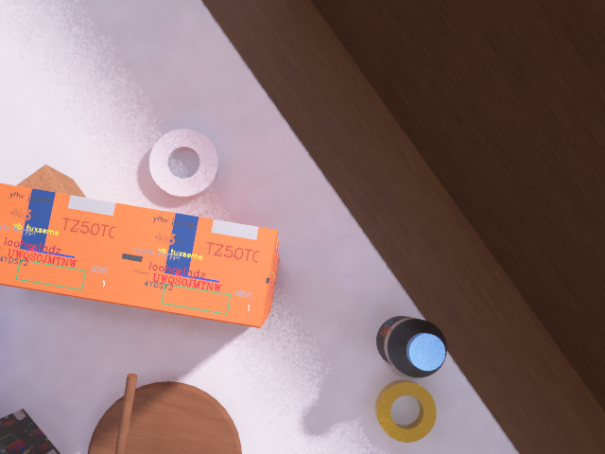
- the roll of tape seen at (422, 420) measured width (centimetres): 5.9
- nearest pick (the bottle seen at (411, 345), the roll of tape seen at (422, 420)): bottle
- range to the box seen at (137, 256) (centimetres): 36.4
